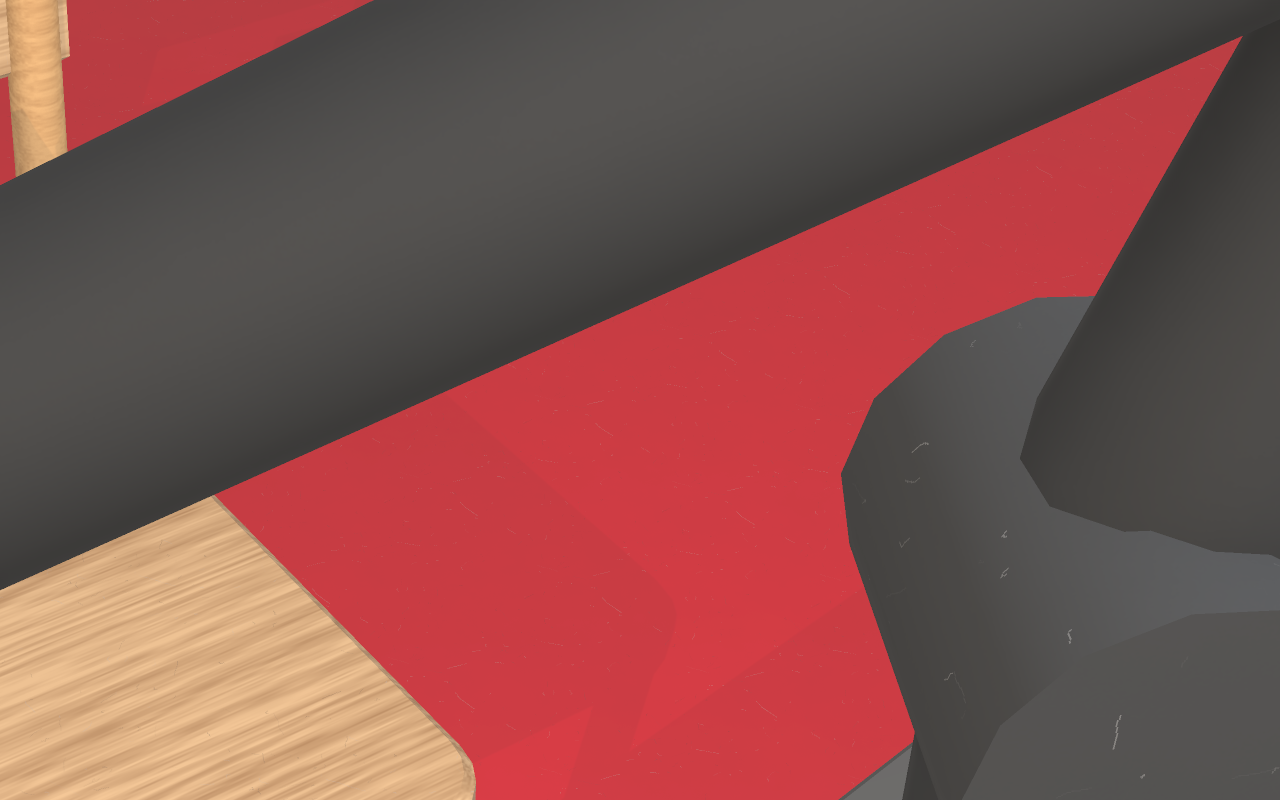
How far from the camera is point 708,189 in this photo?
0.350 meters

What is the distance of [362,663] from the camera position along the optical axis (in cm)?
134.8

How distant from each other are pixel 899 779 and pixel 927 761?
0.207m

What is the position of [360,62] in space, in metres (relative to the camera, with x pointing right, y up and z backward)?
(-0.038, 0.046, -0.358)

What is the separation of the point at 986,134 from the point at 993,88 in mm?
11

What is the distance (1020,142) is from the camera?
2725mm

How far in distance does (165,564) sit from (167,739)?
0.434 ft

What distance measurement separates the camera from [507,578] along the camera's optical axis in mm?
2114

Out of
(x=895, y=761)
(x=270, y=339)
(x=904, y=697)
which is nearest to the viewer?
(x=270, y=339)

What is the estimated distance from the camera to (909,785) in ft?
1.472

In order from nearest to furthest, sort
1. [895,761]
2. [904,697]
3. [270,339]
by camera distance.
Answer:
[270,339] → [904,697] → [895,761]

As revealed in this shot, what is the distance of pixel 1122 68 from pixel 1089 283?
2.207m

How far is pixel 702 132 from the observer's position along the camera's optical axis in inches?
13.58

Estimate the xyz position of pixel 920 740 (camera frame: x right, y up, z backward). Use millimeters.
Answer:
(44, -53, -415)

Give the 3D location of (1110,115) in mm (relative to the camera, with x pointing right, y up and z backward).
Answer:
(495, 299, -2783)

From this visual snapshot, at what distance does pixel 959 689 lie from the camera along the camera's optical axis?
1.283 feet

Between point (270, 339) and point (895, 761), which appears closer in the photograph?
point (270, 339)

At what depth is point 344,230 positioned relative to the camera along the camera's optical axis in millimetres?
355

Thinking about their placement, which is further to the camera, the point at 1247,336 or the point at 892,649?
the point at 892,649

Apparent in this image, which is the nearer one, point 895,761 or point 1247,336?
point 1247,336

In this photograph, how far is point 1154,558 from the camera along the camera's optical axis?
380mm

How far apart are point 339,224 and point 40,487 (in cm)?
6.2
